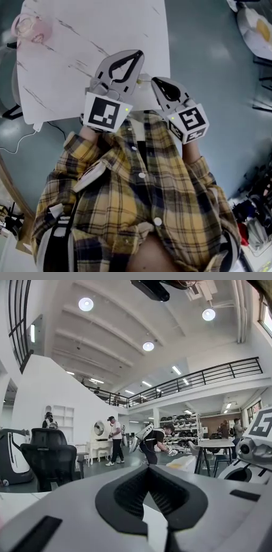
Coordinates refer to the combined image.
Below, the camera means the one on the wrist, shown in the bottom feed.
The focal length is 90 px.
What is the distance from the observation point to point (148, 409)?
4964 mm

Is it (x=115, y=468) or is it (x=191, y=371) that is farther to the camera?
(x=191, y=371)

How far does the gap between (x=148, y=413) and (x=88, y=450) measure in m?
4.01

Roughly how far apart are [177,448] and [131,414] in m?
3.47

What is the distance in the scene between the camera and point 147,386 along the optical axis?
7.08 meters

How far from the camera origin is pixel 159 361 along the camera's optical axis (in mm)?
4804

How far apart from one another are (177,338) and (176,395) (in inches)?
133.15

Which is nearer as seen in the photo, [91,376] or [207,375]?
[207,375]

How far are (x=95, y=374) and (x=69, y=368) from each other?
1.94 m

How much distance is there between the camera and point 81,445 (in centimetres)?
278.0

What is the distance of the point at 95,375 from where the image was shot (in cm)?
655.8

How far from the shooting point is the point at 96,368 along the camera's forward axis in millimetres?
6013

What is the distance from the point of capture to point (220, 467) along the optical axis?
1727mm

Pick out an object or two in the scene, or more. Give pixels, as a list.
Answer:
- black office chair (51, 457)

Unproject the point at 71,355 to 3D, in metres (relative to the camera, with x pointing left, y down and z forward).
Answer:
(4.013, -3.645, 4.605)

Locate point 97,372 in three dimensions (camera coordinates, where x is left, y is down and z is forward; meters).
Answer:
(2.909, -3.233, 6.456)

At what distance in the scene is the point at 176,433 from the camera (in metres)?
3.94

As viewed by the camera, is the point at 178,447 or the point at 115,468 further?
the point at 178,447
